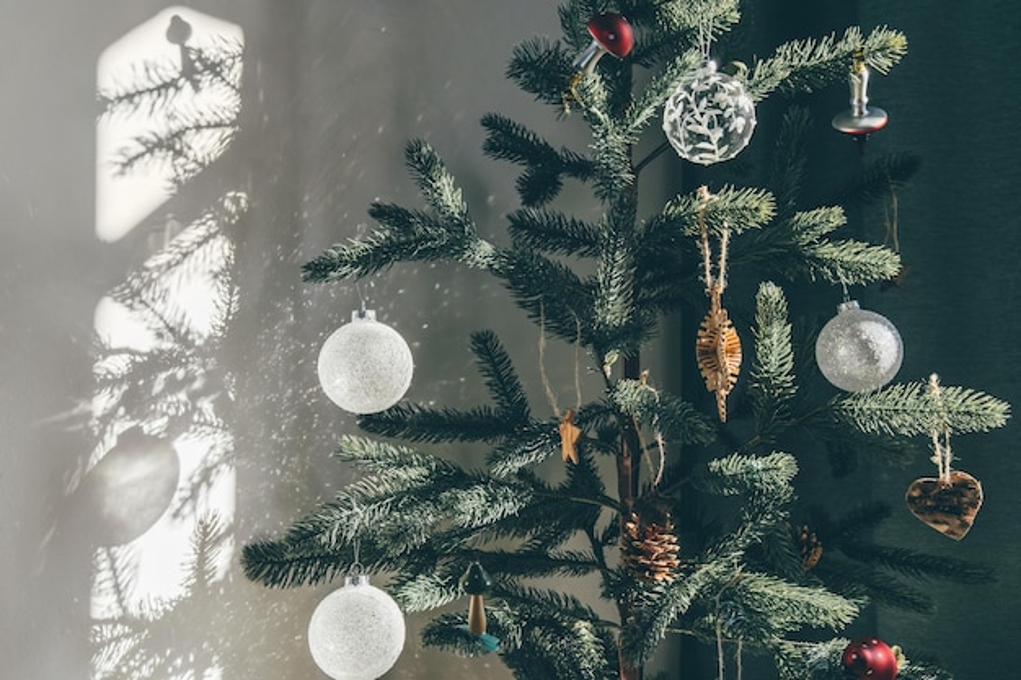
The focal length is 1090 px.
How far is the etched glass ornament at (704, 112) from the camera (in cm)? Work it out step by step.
Edge pixels: (674, 151), (745, 86)
Physical span: about 10.1 cm
Span in pixels = sqrt((745 - 674)^2 + (151 - 86)^2) = 96 px
Distance from the camera = focal length * physical span / span in pixels = 1090 * 10.1 / 96 = 114.7 cm
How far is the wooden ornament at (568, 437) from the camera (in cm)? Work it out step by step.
Edge pixels: (569, 409), (569, 463)
Physical span: about 5.9 cm
Span in pixels = 463 - 409 = 54 px
Distance from the camera = focal length * physical span / span in pixels = 1090 * 5.9 / 54 = 119.1 cm
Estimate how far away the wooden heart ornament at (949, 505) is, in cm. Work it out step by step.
Edge pixels: (905, 498), (984, 498)
Physical span: about 9.1 cm
Span in pixels = 984 - 905 = 79 px
Distance from the camera = focal length * physical span / span in pixels = 1090 * 9.1 / 79 = 125.6 cm
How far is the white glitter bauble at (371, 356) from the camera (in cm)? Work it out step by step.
Edge pixels: (365, 309), (365, 414)
Physical span: about 11.5 cm
Span in pixels = 414 - 309 = 105 px
Distance from the camera = focal length * physical span / span in pixels = 1090 * 11.5 / 105 = 119.4 cm
